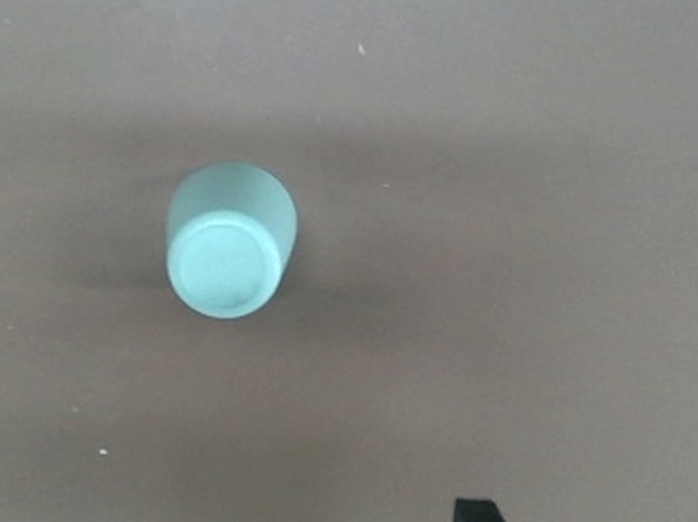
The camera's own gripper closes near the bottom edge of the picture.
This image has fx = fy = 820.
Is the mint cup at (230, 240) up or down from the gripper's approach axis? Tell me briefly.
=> It's up.
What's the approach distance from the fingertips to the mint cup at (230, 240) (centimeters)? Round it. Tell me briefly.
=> 24 cm in the pointing direction.
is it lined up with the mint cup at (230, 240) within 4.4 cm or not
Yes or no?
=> Yes.
